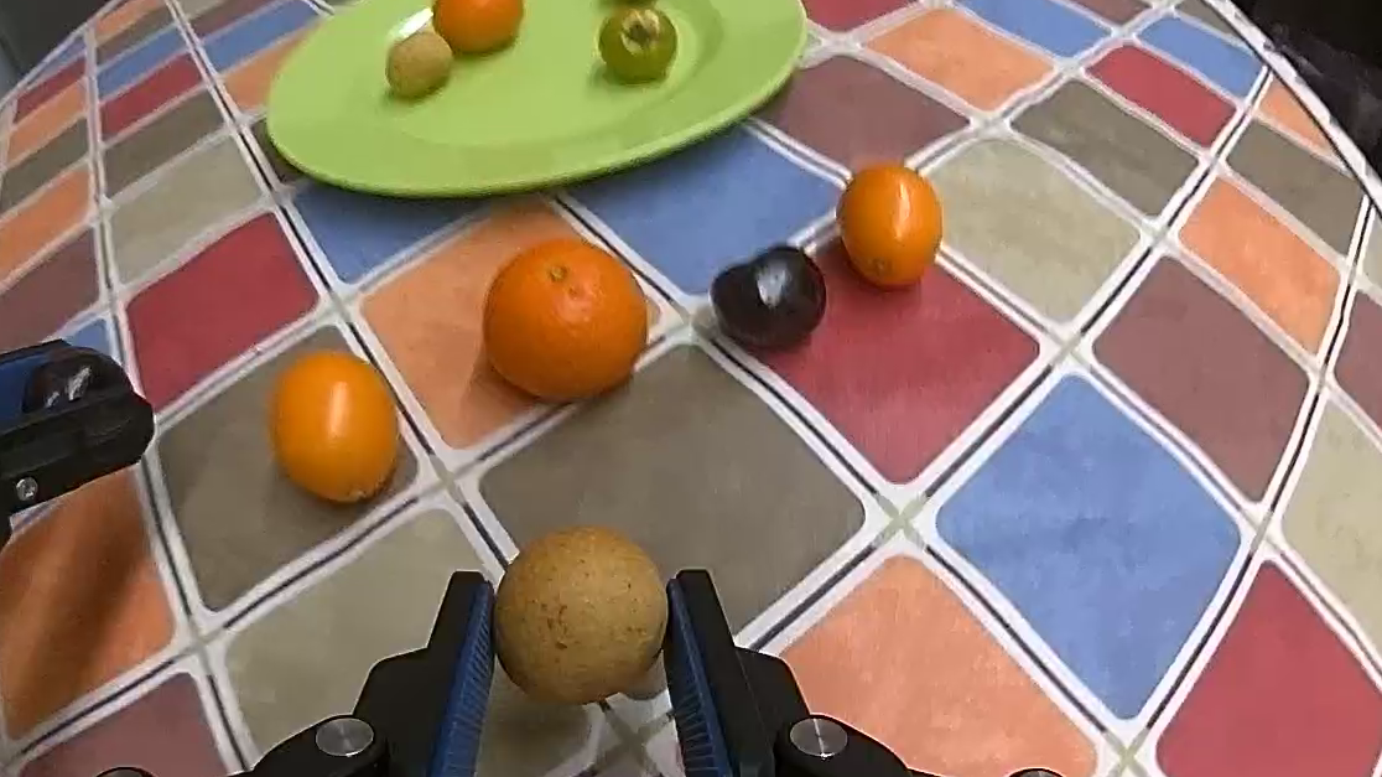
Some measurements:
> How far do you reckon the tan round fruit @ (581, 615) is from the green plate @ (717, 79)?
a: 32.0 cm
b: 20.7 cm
b
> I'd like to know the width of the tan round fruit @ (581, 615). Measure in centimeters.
2.7 cm
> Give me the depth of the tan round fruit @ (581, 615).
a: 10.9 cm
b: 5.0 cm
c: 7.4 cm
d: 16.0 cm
a
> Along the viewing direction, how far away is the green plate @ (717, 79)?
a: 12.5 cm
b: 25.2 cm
b
